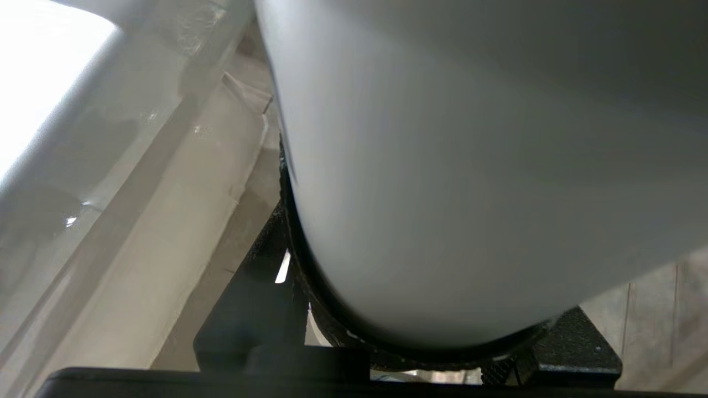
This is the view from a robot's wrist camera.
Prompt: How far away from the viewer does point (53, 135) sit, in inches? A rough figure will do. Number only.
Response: 3

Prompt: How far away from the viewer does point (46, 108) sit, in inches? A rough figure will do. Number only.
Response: 3

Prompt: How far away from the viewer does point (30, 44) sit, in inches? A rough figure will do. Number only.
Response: 3

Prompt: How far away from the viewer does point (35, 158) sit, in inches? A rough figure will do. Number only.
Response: 3

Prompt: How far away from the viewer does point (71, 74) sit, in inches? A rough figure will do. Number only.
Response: 3

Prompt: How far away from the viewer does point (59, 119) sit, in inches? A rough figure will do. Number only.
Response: 3

